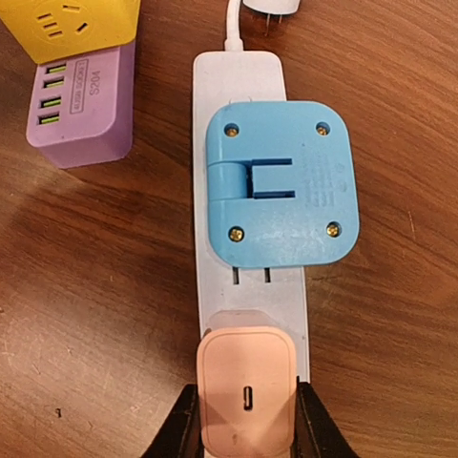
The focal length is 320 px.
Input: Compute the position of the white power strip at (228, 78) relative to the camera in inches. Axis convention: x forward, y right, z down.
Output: 5.7, -0.2, -2.8
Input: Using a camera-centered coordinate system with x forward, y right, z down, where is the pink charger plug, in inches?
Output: 5.3, -2.9, -2.1
